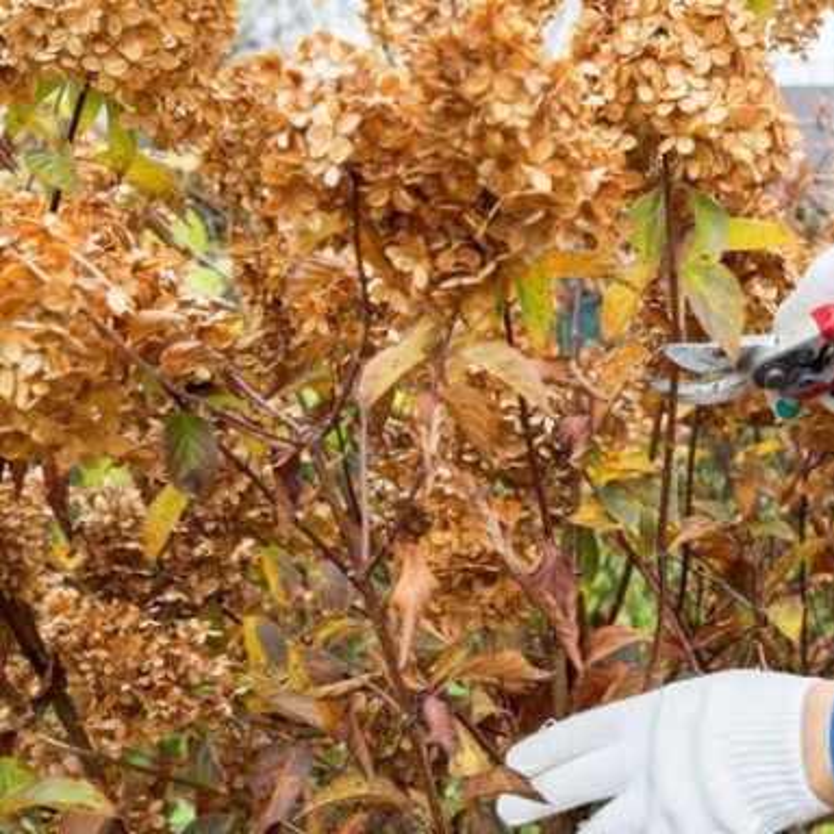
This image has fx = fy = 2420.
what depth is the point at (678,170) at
119.7 cm
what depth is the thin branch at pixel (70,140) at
132.0 cm
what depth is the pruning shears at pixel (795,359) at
134.8 cm
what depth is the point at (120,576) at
143.7 cm
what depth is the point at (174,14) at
123.8 cm
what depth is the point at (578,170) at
108.5 cm
